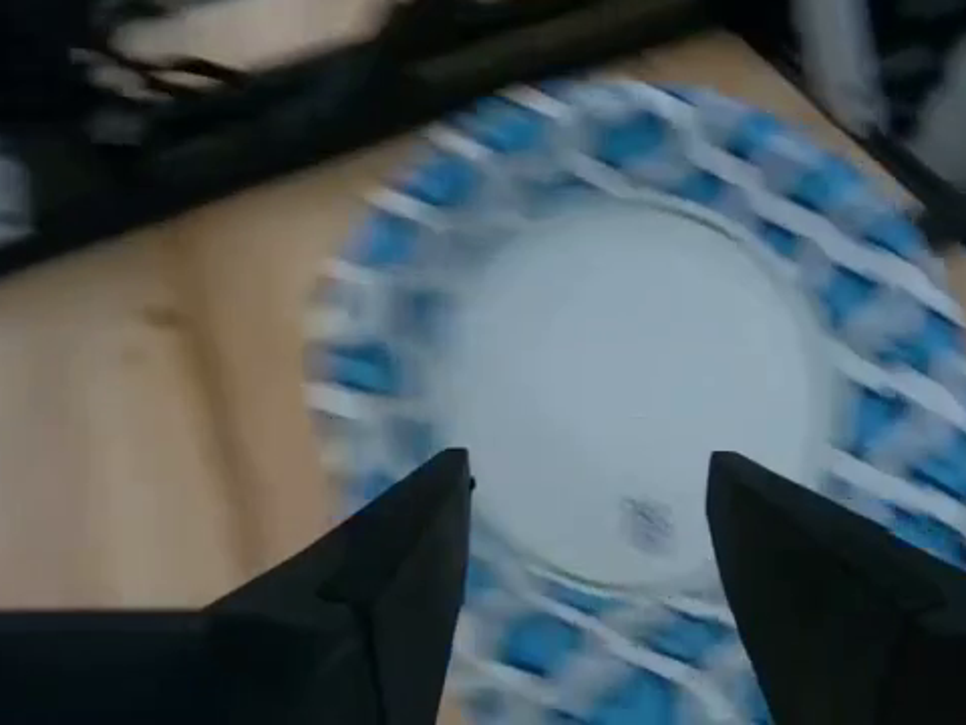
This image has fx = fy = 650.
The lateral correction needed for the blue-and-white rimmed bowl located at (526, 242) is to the left.
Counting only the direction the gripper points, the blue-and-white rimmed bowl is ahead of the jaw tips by 7 inches.
